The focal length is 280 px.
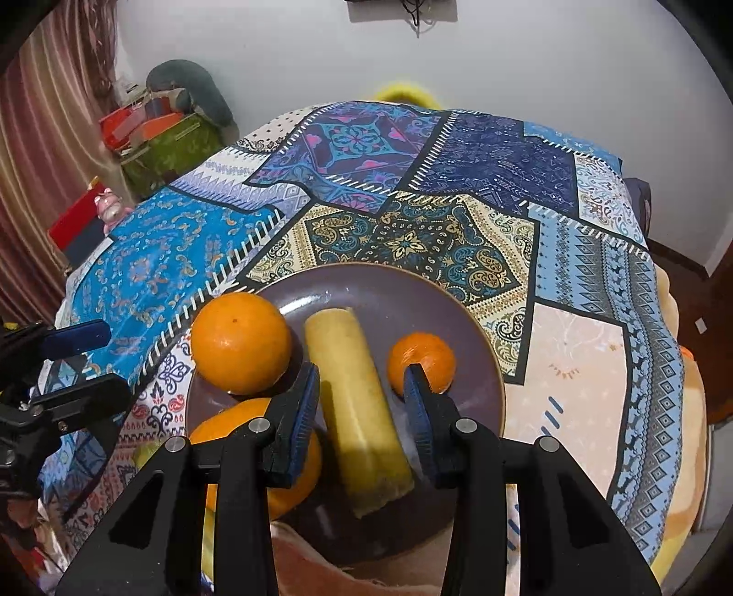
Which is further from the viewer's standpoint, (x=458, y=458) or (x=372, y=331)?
(x=372, y=331)

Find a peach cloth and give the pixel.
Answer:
[321,560]

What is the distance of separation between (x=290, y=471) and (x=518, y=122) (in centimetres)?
51.0

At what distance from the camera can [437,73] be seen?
2.603 ft

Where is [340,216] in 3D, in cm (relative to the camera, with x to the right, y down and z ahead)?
(-1.7, -8.8, 27.8)

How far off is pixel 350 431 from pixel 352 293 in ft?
0.336

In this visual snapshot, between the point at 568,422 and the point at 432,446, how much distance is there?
131mm

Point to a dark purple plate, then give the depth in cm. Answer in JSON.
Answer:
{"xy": [412, 293], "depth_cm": 18.8}

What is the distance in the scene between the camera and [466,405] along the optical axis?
0.464 ft

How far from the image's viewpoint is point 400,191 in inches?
11.62

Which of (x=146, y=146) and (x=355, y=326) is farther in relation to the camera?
(x=146, y=146)

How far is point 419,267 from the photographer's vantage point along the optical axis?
0.226 m

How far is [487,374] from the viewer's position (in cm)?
14.3

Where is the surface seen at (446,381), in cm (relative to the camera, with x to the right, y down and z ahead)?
(4.5, 3.9, 13.5)

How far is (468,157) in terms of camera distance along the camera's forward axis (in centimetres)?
31.0

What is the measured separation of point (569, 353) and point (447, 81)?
3.691 feet

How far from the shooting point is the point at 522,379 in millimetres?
158

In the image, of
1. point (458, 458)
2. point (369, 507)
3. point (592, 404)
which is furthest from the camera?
point (592, 404)

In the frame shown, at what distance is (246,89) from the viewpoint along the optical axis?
101.3cm
